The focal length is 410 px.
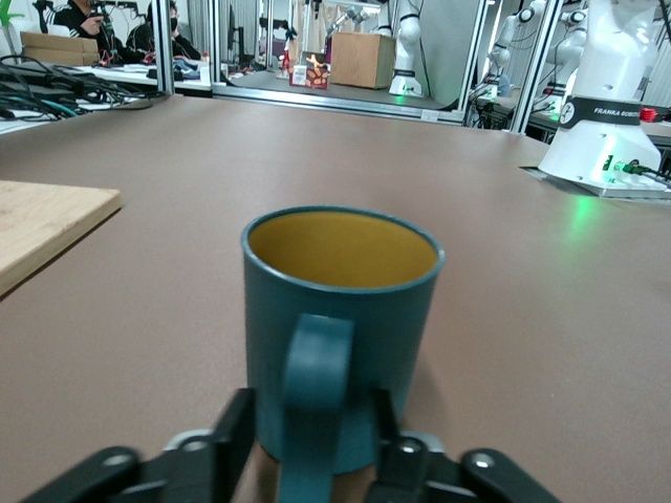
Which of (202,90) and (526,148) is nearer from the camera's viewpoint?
(526,148)

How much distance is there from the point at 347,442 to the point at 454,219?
1.266 ft

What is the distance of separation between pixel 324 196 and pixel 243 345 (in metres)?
0.308

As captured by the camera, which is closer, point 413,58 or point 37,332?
point 37,332

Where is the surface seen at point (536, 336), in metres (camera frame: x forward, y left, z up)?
(0.282, -0.138, -0.057)

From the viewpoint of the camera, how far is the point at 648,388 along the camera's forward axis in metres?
0.244

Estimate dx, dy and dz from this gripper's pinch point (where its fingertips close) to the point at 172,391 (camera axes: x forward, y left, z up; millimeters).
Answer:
(40, 74, -6)

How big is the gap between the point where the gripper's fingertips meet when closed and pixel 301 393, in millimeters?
57

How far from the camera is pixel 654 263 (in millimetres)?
429

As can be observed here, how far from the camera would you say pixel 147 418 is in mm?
188

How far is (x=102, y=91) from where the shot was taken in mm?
1077

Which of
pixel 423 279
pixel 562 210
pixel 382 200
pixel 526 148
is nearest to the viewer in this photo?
pixel 423 279

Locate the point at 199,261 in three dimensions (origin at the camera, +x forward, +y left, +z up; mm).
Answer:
(330, 113, -4)

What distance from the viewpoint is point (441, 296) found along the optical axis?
1.054 ft

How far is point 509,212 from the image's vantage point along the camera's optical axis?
1.793 ft

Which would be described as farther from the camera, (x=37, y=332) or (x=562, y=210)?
(x=562, y=210)

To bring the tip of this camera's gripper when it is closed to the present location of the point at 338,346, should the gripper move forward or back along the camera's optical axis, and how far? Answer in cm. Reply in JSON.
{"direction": "back", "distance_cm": 4.7}

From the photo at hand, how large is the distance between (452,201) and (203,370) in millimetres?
433

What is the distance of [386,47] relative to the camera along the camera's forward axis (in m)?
2.452

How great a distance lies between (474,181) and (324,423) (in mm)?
638

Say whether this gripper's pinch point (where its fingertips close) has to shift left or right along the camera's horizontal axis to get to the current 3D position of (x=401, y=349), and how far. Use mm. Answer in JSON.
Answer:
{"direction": "right", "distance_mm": 32}

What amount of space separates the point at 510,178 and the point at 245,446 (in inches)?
27.88

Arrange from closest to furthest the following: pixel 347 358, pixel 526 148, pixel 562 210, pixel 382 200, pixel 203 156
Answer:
pixel 347 358
pixel 382 200
pixel 562 210
pixel 203 156
pixel 526 148

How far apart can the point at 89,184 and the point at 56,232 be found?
0.174 metres

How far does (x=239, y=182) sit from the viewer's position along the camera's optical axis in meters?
0.537

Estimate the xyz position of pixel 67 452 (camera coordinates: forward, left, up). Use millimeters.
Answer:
(168, 113, -82)

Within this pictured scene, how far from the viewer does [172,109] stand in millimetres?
1050
